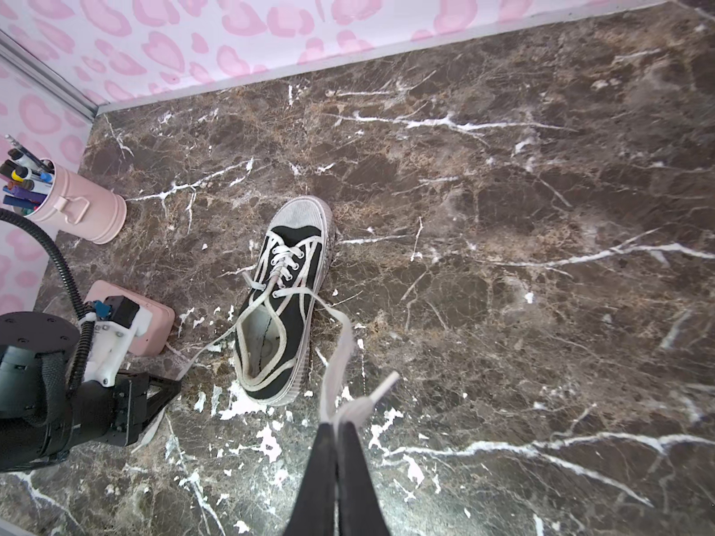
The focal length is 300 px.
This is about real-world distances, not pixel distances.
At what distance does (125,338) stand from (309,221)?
0.818 feet

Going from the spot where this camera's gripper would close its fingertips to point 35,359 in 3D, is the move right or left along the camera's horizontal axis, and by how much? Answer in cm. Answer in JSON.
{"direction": "left", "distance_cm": 24.0}

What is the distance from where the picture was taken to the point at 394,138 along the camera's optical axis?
16.69 inches

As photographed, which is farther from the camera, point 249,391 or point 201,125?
point 201,125

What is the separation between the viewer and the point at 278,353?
306 mm

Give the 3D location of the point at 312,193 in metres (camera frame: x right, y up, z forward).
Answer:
(-0.068, 0.101, 0.434)

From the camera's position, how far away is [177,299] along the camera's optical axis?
0.444m

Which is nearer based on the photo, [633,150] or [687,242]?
[687,242]

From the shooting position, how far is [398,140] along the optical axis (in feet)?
1.384

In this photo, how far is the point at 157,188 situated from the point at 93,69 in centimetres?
30.1

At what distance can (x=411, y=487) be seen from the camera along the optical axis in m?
0.315

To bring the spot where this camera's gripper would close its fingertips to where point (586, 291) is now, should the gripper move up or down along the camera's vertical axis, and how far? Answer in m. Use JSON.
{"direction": "up", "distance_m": 0.028}

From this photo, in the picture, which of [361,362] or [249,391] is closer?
[249,391]

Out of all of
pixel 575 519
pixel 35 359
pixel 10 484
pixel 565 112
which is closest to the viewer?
pixel 35 359

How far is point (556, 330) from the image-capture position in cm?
32.3

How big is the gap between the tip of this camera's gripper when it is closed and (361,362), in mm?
270

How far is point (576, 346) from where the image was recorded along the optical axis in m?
0.315

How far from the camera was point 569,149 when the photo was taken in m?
0.365

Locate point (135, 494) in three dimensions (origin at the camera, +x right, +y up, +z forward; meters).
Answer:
(-0.300, -0.286, 0.380)

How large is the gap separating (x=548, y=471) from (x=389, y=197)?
1.042 ft

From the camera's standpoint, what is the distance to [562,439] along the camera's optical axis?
0.979 feet

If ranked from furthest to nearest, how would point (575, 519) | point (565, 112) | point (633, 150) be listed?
point (565, 112)
point (633, 150)
point (575, 519)

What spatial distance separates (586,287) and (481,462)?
0.198 metres

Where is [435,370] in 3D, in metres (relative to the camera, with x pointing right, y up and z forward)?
(0.084, -0.106, 0.338)

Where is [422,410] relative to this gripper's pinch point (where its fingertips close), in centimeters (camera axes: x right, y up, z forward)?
(7.8, -9.4, 23.7)

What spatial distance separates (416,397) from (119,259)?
529mm

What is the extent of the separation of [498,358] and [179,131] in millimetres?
621
